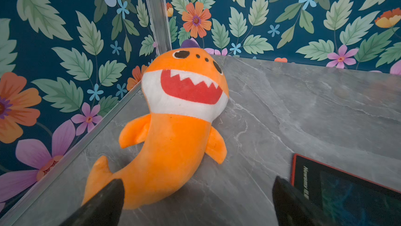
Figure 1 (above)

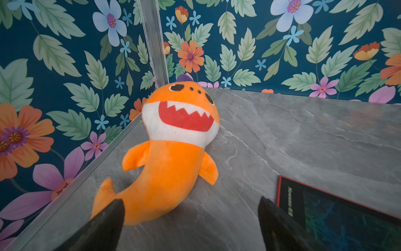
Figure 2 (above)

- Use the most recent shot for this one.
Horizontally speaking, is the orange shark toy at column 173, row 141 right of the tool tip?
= No
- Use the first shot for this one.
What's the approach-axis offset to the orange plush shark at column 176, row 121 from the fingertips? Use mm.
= 81
